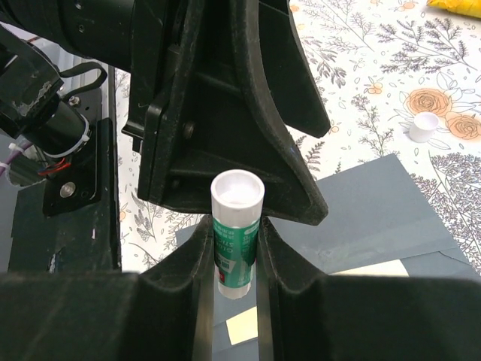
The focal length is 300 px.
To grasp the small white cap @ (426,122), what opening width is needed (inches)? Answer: 0.7 in
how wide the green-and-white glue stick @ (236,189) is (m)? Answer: 0.017 m
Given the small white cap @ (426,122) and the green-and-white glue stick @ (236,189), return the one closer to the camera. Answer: the green-and-white glue stick
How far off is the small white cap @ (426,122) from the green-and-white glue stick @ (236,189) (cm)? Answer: 23.2 cm
